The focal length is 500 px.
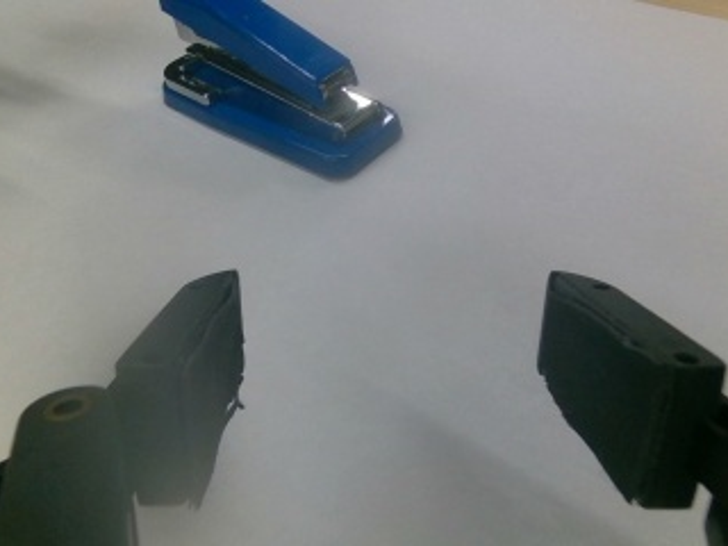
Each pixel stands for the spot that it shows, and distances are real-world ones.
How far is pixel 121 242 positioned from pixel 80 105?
0.12m

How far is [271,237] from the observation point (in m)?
0.20

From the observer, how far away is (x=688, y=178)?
0.674 ft

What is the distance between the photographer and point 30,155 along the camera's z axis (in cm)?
24.2

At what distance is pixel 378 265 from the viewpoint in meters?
0.18

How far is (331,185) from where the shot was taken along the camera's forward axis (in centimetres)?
21.5

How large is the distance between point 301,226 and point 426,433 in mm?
96

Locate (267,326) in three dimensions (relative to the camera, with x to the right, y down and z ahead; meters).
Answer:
(-0.033, 0.018, 0.168)

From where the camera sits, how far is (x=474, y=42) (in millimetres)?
292

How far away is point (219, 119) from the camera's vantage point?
23.8cm

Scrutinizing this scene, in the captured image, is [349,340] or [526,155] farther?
[526,155]

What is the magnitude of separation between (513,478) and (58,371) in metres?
0.15

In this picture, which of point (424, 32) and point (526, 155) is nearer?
point (526, 155)

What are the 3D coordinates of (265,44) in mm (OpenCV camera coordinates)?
(-43, -98, 211)

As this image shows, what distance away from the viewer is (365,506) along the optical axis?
0.426ft

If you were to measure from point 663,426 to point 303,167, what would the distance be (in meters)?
0.18

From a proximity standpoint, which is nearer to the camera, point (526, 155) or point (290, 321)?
point (290, 321)
